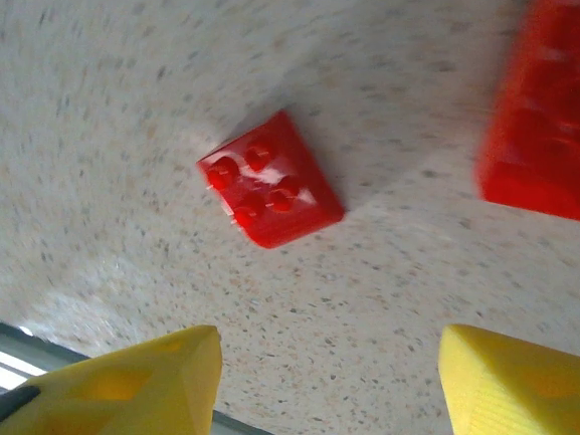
Which border of the frame, right or left, lies furthest from the longer red lego at (563, 88)?
left

If a pan meant to centre the longer red lego at (563, 88) went the right way but far too far, which edge of the view would the longer red lego at (563, 88) drift toward, left or right?
left

If the picture were mirrored top-to-bottom, would the longer red lego at (563, 88) then sit nearer the top edge than the small red lego at (269, 194)?
no

